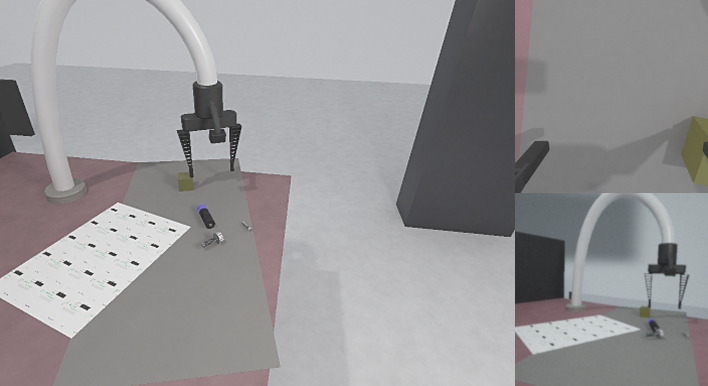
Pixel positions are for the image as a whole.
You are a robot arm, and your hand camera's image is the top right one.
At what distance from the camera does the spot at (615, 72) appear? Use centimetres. The depth is 15.6 cm.
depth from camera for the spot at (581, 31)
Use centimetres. The spot at (581, 31) sits about 14.9 cm away.
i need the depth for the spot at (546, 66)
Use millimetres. About 158 mm from the camera.
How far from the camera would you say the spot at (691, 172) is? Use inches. Roughly 5.7 in from the viewpoint.
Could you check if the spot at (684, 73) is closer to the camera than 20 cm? yep
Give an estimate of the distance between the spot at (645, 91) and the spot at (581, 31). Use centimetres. ~6.3 cm
